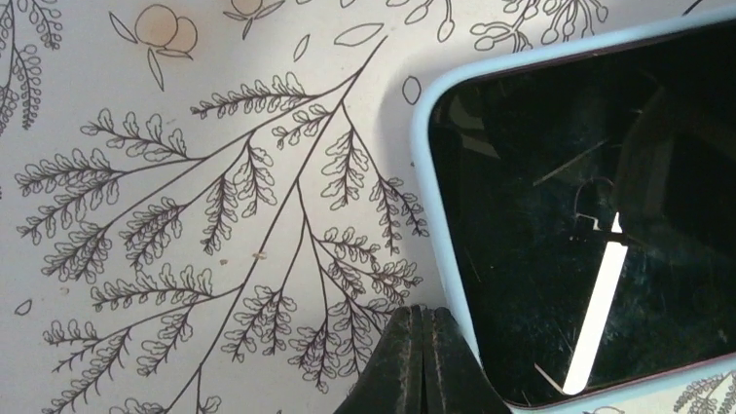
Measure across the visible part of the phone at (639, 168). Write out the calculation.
True size ≈ 8.1 cm
Opposite edges: (610, 34), (687, 381)
Apparent size = √((687 − 610)² + (381 − 34)²) = 355 px
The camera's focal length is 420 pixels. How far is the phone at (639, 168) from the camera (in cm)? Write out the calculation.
Distance = focal length × true size ÷ apparent size = 420 × 8.1 ÷ 355 = 9.6 cm
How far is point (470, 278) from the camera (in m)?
0.092
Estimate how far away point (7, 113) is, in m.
0.091
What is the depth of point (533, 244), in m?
0.092
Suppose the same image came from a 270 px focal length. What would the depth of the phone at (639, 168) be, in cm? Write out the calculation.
Distance = focal length × true size ÷ apparent size = 270 × 8.1 ÷ 355 = 6.2 cm
